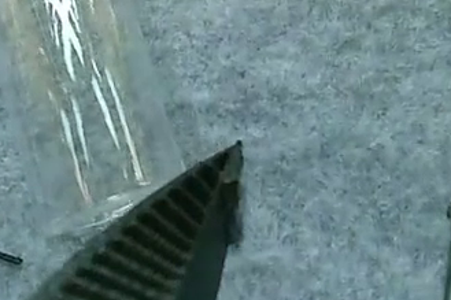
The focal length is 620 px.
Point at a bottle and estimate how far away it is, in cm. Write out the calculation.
Location: (82, 91)
Edges: (2, 59), (136, 18)
Span in pixels = √((136 - 2)² + (59 - 18)²) = 140 px
Physical span ≈ 4.7 cm
Distance = focal length · physical span / span in pixels = 620 · 4.7 / 140 = 20.8 cm
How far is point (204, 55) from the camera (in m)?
0.195
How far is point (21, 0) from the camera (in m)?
0.178
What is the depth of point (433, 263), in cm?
17.4
